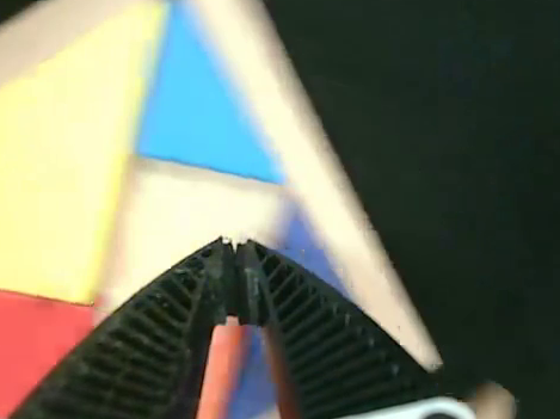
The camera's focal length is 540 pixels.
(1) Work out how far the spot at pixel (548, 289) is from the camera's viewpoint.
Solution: Estimated at 147 millimetres.
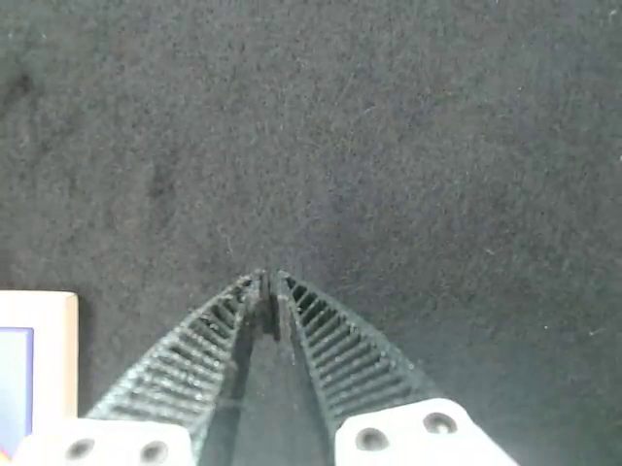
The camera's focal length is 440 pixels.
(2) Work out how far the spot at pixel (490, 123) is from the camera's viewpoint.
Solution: Estimated at 147 millimetres.
